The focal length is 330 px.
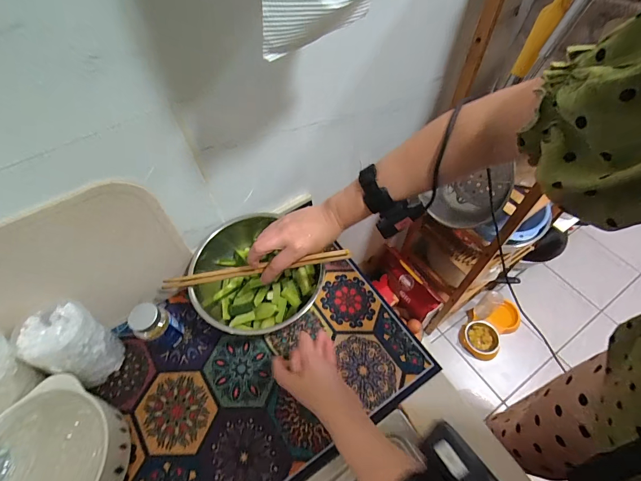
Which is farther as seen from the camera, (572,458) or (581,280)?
(581,280)

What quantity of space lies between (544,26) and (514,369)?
113.5cm

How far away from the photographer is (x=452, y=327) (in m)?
1.309

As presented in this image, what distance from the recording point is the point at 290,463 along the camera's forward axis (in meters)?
0.452

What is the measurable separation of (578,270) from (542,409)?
949 mm

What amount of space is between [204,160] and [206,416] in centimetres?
37.0

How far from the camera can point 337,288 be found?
1.935 feet

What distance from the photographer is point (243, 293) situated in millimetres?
561

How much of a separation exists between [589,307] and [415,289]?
0.838 meters

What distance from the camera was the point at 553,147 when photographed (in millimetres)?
293

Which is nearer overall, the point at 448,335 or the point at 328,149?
the point at 328,149

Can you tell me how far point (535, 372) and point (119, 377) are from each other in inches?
50.98

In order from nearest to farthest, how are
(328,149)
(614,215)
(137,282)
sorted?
(614,215) < (137,282) < (328,149)

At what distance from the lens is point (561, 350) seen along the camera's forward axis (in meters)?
1.247

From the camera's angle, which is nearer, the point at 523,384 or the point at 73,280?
the point at 73,280

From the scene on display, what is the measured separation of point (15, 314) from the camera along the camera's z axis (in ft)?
1.440

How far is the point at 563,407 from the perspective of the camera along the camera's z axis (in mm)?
559

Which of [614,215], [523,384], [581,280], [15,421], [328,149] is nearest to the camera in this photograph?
[614,215]

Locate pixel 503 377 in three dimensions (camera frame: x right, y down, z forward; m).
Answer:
(0.659, 0.494, 1.199)

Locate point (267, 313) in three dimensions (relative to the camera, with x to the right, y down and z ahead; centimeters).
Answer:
(-8.4, 11.7, 53.0)

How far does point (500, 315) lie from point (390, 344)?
937 mm

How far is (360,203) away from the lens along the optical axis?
1.501 feet

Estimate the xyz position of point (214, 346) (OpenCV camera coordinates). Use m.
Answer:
(-0.172, 0.172, 0.539)
